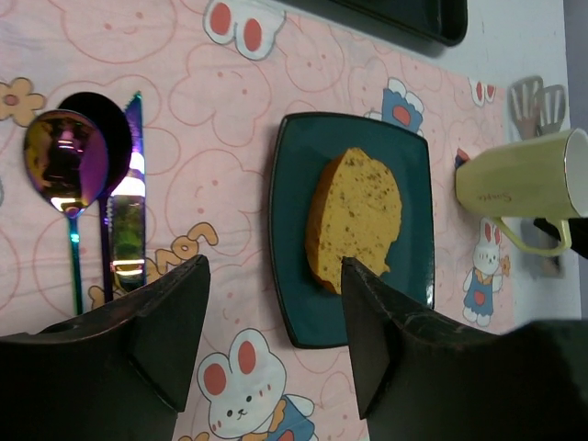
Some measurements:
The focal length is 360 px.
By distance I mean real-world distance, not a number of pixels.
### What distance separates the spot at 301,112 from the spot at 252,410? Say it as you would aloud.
Twenty-two centimetres

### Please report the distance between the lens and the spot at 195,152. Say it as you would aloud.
Twenty-four centimetres

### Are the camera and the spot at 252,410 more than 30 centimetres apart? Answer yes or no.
No

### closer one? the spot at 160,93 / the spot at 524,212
The spot at 160,93

